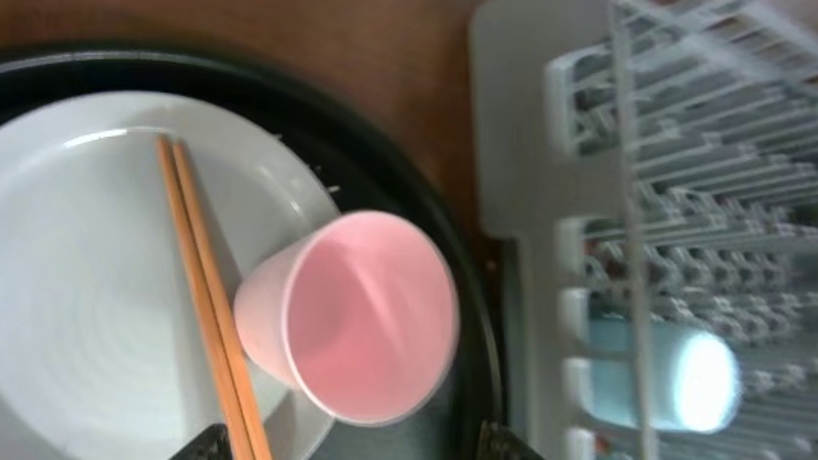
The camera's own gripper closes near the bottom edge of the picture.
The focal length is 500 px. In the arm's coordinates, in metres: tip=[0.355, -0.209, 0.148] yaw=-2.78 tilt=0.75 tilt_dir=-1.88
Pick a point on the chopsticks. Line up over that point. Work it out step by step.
Chopsticks: pixel (214, 342)
Spot straight below the gripper: (187, 377)
Offset right in the image: about 0.008 m
Offset up in the image: about 0.017 m
Image right, in the arm's axes = (cos(yaw), sin(yaw)) = (cos(-2.78), sin(-2.78)) = (-0.935, -0.354)
Image up, in the arm's axes = (-sin(yaw), cos(yaw)) = (0.354, -0.935)
Move = offset right * image right + offset up * image up = 0.008 * (-0.935, -0.354) + 0.017 * (0.354, -0.935) = (-0.001, -0.019) m
Goal = tip + move = (0.355, -0.209) + (-0.001, -0.019) = (0.354, -0.228) m
Distance to move = sqrt((-0.001)^2 + (-0.019)^2) = 0.019 m
Lined up already (within 0.02 m)? 0.019 < 0.02, so yes
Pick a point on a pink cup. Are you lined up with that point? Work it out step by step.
Pink cup: pixel (358, 318)
Spot straight below the gripper: (187, 377)
Offset right in the image: about 0.058 m
Offset up in the image: about 0.028 m
Image right, in the arm's axes = (cos(yaw), sin(yaw)) = (cos(-2.78), sin(-2.78)) = (-0.935, -0.354)
Image up, in the arm's axes = (-sin(yaw), cos(yaw)) = (0.354, -0.935)
Move = offset right * image right + offset up * image up = 0.058 * (-0.935, -0.354) + 0.028 * (0.354, -0.935) = (-0.044, -0.047) m
Goal = tip + move = (0.355, -0.209) + (-0.044, -0.047) = (0.311, -0.256) m
Distance to move = sqrt((-0.044)^2 + (-0.047)^2) = 0.064 m
Lined up (within 0.02 m)? 0.064 >= 0.02, so no
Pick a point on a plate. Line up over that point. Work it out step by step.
Plate: pixel (26, 305)
Spot straight below the gripper: (187, 377)
Offset right in the image: about -0.066 m
Offset up in the image: about 0.031 m
Image right, in the arm's axes = (cos(yaw), sin(yaw)) = (cos(-2.78), sin(-2.78)) = (-0.935, -0.354)
Image up, in the arm's axes = (-sin(yaw), cos(yaw)) = (0.354, -0.935)
Move = offset right * image right + offset up * image up = -0.066 * (-0.935, -0.354) + 0.031 * (0.354, -0.935) = (0.073, -0.006) m
Goal = tip + move = (0.355, -0.209) + (0.073, -0.006) = (0.428, -0.215) m
Distance to move = sqrt(0.073^2 + (-0.006)^2) = 0.073 m
Lined up already (within 0.02 m)? 0.073 >= 0.02, so no
